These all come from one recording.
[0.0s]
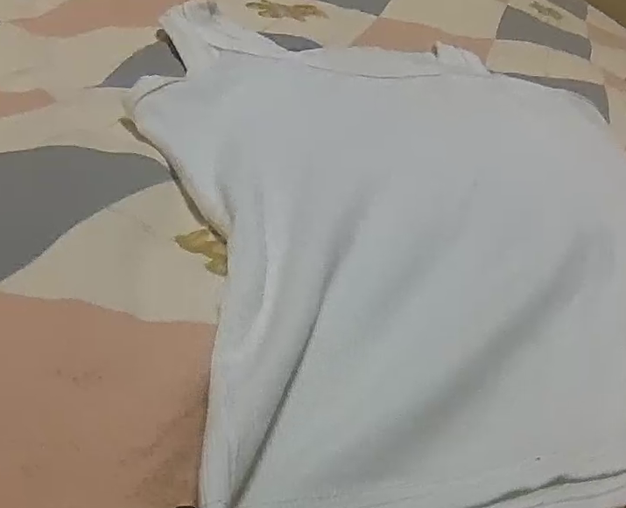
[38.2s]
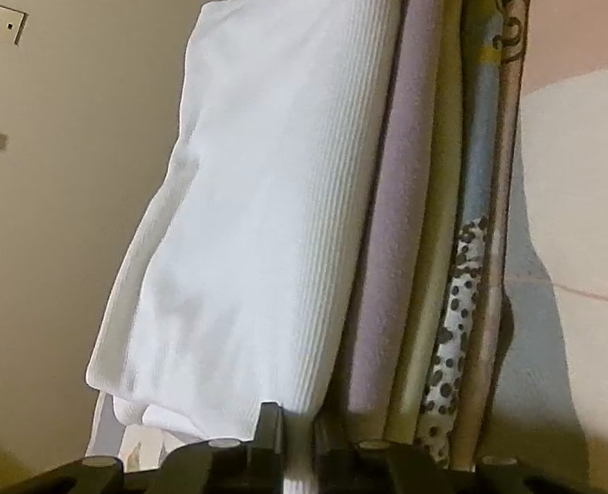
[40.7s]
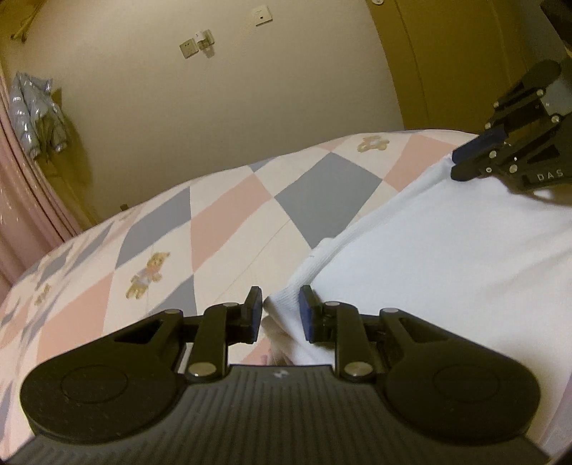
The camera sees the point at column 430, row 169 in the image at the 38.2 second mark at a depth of 15.5 centimetres.
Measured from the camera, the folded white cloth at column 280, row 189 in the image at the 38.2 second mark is 16.7 centimetres away.
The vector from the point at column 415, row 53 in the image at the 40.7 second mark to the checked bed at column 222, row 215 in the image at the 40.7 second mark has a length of 101.8 centimetres.
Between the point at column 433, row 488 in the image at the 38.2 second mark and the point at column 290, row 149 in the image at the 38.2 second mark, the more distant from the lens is the point at column 290, row 149 in the image at the 38.2 second mark.
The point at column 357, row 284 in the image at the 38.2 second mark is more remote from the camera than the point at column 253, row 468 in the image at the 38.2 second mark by 4.5 centimetres.
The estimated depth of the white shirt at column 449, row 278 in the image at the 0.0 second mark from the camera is 26.9 centimetres.
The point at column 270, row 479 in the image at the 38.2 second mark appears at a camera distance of 9.9 centimetres.
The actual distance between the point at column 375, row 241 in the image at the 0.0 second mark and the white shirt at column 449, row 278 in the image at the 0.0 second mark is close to 3.5 centimetres.
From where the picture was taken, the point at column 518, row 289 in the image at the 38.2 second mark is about 14.0 centimetres away.
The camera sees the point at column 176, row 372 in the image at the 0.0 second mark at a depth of 19.1 centimetres.
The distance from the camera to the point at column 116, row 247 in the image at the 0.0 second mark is 23.2 centimetres.
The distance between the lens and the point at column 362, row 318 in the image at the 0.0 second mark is 23.5 centimetres.
